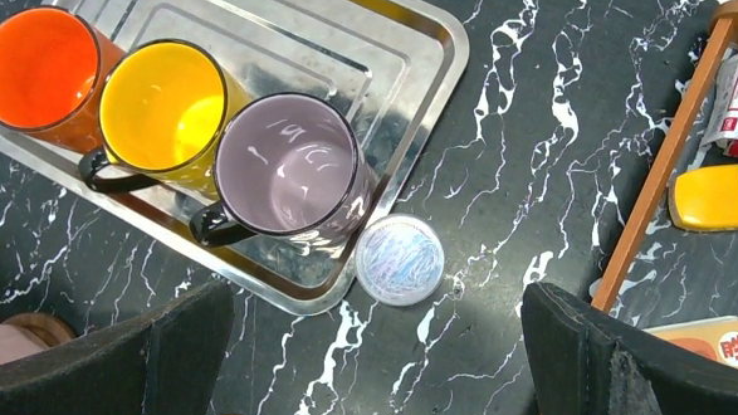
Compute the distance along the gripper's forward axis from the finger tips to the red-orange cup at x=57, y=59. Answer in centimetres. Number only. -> 24.9
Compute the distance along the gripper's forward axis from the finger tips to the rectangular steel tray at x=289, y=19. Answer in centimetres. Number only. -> 31.2
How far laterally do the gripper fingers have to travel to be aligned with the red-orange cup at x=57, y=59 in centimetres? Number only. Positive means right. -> -24.2
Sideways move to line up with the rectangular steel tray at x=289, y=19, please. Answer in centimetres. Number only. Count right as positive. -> -8.0
